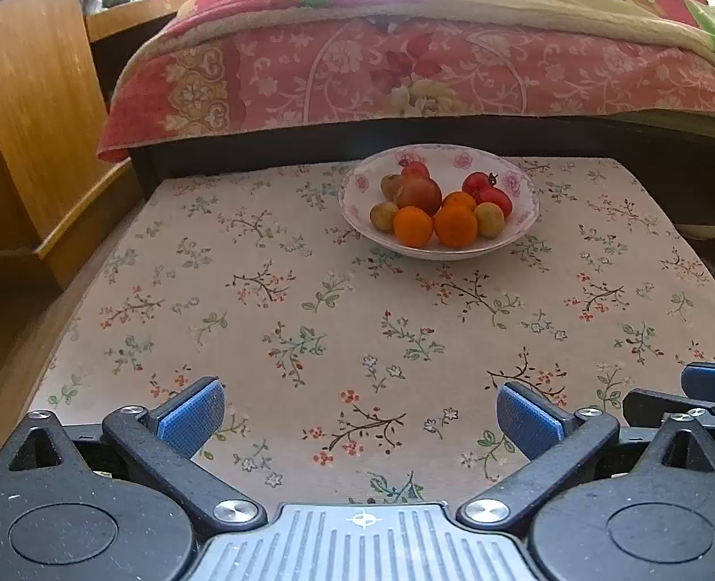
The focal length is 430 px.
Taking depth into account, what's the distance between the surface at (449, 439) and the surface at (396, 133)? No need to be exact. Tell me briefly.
Best guess: 34 centimeters.

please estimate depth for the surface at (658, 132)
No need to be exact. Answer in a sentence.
That's 43 centimeters.

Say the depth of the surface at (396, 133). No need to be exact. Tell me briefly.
Roughly 45 centimeters.

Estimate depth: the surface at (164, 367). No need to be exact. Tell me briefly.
About 28 centimeters.

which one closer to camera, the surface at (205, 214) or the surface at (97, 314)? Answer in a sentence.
The surface at (97, 314) is closer.

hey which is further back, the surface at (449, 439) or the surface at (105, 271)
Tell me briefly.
The surface at (105, 271).

